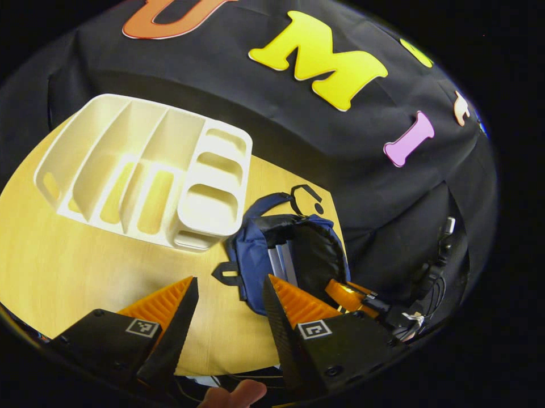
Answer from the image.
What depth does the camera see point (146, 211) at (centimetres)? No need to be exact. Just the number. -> 30
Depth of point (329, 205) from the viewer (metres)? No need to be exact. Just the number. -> 0.78
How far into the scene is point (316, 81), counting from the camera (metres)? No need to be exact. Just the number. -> 0.38
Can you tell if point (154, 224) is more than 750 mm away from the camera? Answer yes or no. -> No.
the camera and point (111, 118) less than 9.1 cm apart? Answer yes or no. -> No.
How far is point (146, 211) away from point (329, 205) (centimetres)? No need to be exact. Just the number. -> 71
